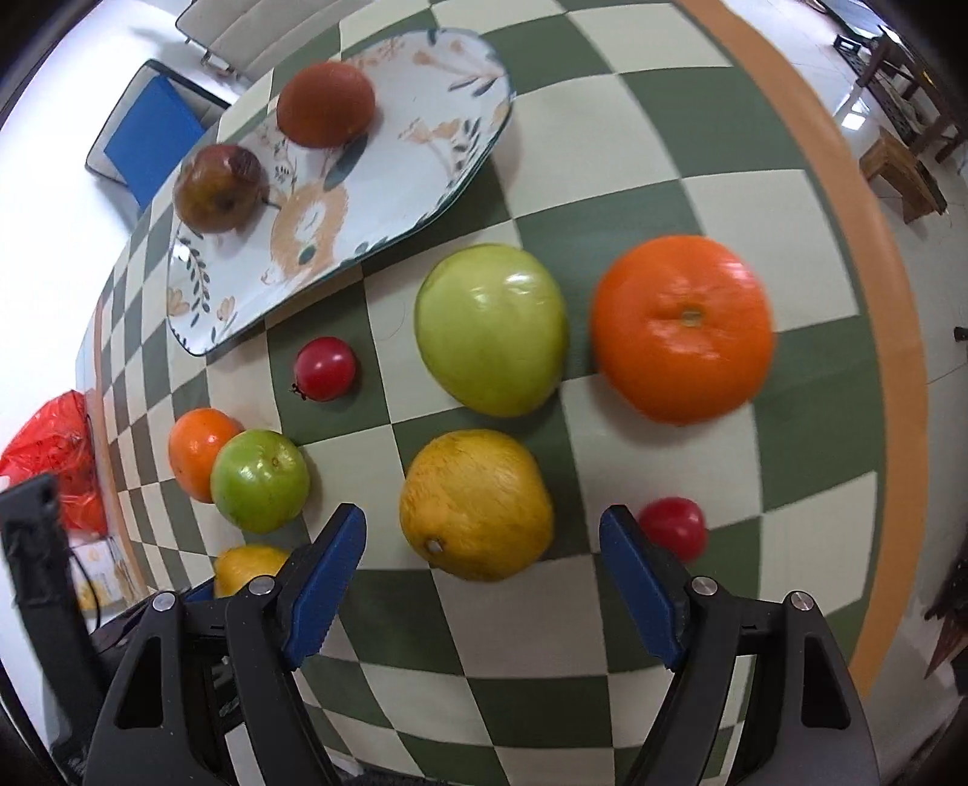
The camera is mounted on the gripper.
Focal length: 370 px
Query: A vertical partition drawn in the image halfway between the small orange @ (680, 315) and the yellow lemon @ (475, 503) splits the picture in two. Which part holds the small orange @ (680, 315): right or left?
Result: right
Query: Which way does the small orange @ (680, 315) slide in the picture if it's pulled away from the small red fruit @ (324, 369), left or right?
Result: right
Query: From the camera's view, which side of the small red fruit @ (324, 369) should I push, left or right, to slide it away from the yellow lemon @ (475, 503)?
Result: right
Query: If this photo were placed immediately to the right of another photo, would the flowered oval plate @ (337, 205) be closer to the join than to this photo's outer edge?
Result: yes
